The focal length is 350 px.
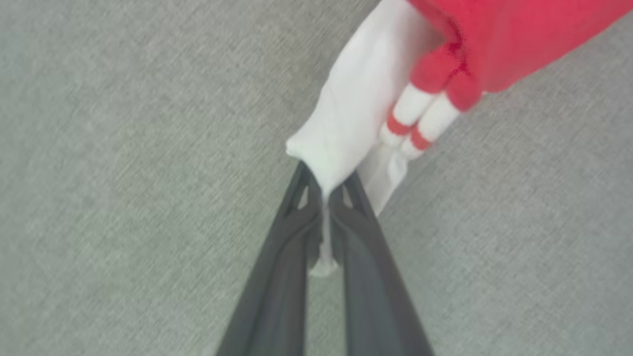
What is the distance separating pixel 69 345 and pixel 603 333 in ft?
0.86

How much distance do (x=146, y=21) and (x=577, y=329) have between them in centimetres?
26.0

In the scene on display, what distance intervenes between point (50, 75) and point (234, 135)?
0.10m

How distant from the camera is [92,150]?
17.2 centimetres

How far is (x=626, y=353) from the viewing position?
0.17 m

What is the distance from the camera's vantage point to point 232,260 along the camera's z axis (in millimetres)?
166

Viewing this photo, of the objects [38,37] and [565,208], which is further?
[38,37]

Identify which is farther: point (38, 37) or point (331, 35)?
point (38, 37)

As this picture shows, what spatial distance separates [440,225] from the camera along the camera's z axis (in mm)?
157

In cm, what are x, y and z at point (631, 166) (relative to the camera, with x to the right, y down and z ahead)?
(15.2, -0.5, 15.1)

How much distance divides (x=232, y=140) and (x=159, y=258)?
0.215 feet

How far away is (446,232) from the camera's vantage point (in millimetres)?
158

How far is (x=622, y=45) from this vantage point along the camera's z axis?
0.471 feet

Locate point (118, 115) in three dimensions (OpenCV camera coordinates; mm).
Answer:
(-96, -31, 169)

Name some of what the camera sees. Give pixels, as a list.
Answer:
- white sleeve [358, 101]

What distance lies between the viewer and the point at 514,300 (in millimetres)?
161

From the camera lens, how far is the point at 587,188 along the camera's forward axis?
0.15m
